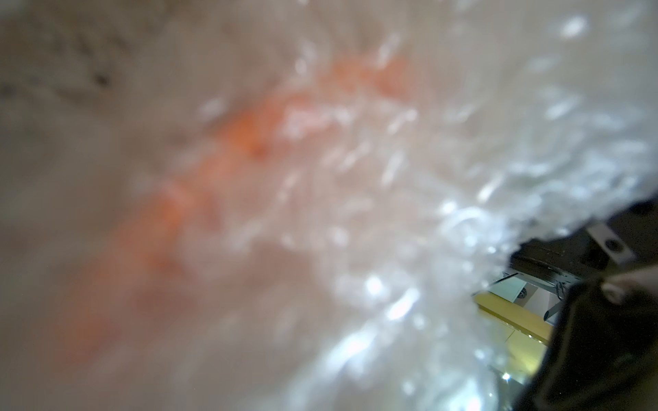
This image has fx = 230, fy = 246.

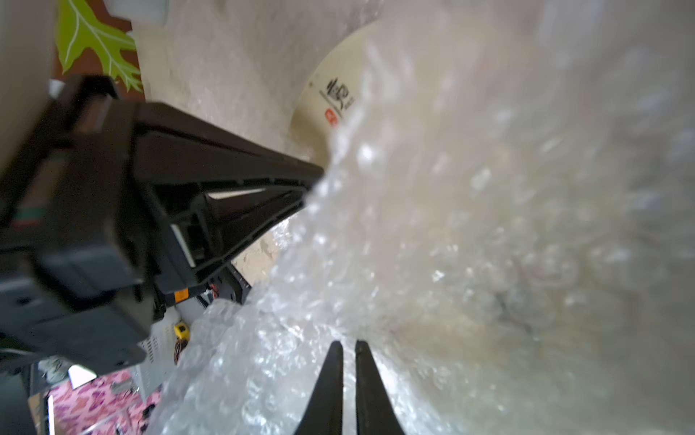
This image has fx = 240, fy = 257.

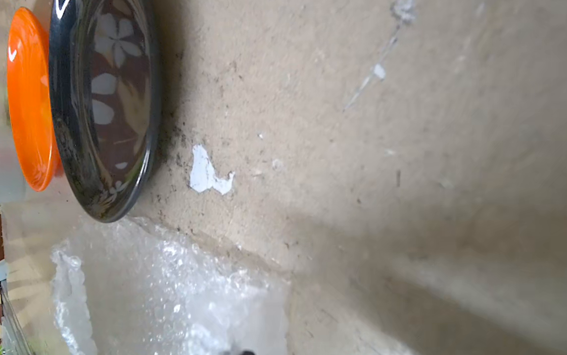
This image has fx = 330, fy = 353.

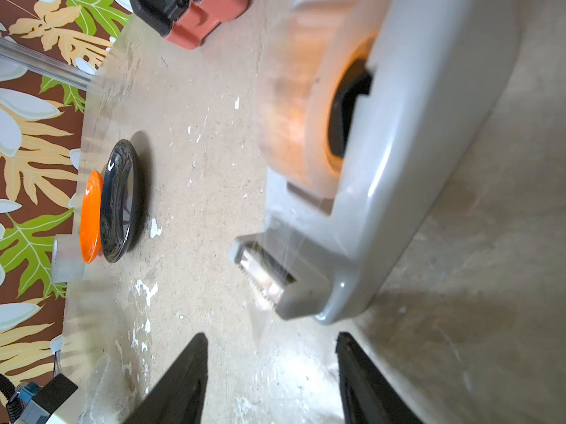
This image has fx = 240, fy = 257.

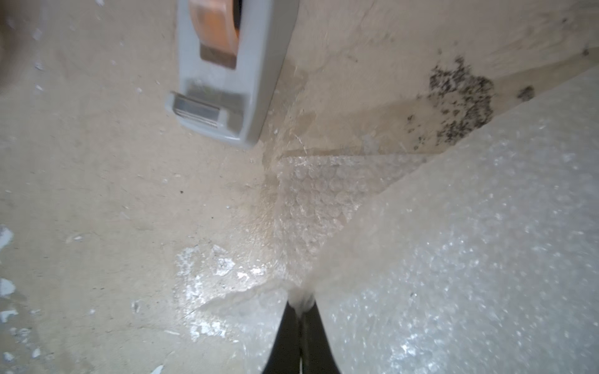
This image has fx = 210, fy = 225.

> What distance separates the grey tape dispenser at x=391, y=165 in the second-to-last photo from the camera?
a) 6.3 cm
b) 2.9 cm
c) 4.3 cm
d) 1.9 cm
a
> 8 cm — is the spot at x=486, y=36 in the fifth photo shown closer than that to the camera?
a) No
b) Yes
a
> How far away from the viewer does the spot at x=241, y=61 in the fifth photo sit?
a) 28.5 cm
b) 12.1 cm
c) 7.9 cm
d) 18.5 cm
b
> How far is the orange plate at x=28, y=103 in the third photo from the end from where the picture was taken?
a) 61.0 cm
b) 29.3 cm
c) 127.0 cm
b
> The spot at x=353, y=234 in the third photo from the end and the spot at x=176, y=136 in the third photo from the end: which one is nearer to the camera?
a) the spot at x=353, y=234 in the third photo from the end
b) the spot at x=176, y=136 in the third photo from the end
a
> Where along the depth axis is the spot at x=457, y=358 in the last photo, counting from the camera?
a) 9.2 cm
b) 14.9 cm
b
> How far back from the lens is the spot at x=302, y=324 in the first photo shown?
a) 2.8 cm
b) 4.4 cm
b
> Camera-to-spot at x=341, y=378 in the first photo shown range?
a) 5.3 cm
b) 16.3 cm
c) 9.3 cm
a
